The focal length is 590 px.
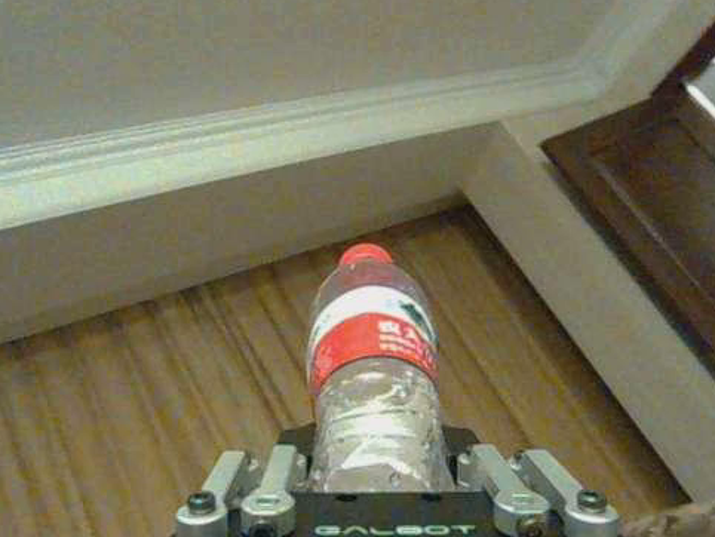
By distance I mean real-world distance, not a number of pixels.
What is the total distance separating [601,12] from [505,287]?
1.36 meters

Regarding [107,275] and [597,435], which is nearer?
[107,275]

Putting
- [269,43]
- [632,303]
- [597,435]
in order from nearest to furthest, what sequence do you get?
1. [269,43]
2. [632,303]
3. [597,435]

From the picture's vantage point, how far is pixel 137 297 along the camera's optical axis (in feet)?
7.90

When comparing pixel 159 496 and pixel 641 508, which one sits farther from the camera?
pixel 641 508

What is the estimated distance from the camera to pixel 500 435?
2628mm

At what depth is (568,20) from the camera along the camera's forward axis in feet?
8.68

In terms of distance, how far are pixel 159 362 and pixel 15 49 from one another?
1.28 metres

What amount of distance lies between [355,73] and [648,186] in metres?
1.24

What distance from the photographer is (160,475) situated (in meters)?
2.12

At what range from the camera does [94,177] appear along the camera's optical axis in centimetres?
179.8

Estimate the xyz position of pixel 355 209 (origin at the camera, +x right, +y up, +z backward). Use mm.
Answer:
(-12, 265, -2698)

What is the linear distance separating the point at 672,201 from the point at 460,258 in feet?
3.70

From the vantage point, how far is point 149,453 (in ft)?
7.05

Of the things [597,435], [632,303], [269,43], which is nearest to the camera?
[269,43]

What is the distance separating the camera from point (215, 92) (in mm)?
1975

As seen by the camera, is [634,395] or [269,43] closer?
[269,43]

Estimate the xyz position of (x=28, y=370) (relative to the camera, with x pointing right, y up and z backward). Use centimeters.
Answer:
(-126.8, -39.2, -219.7)

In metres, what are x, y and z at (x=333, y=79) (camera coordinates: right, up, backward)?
(-0.092, 0.701, -2.219)

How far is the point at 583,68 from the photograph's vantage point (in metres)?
2.96

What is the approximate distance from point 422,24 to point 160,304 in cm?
154.2

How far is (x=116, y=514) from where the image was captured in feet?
6.57

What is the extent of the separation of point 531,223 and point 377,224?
77.2cm
